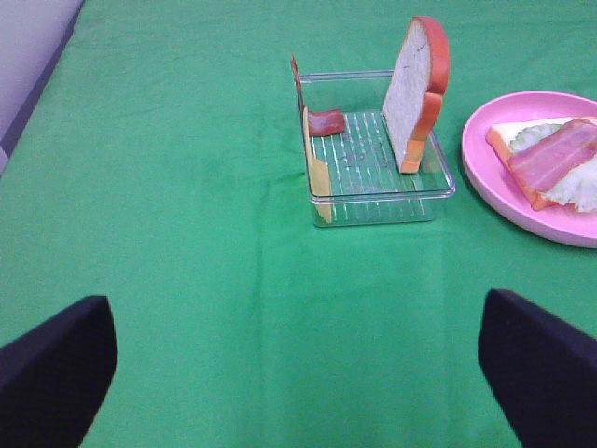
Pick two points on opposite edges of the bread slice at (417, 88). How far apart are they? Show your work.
Actual span ≈ 13.9 cm
Edges: (396, 157), (438, 21)
Span in the image = √((438 − 396)² + (157 − 21)²) = 142 px
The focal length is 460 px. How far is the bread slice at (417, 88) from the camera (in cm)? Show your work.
Distance = focal length × actual span ÷ span in the image = 460 × 13.9 ÷ 142 = 45.0 cm
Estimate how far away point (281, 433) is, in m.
0.328
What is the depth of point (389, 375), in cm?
35.5
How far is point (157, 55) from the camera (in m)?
0.635
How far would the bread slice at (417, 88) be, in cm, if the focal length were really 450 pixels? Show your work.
Distance = focal length × actual span ÷ span in the image = 450 × 13.9 ÷ 142 = 44.0 cm
